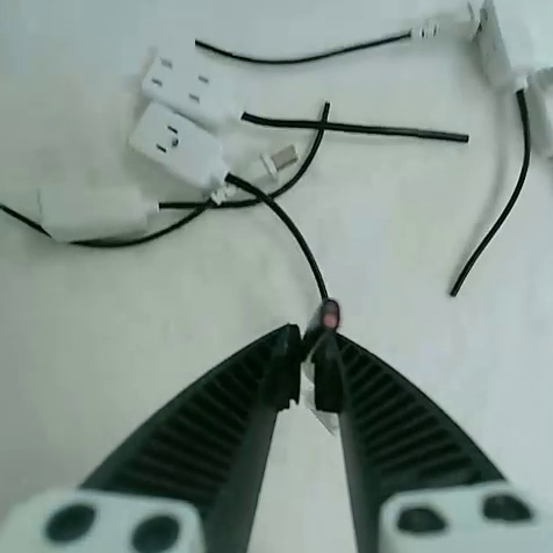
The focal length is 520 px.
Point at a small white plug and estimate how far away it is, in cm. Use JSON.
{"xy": [504, 40], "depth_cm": 29.7}
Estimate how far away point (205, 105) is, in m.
0.293
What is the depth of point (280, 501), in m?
0.284
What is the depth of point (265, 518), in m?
0.283
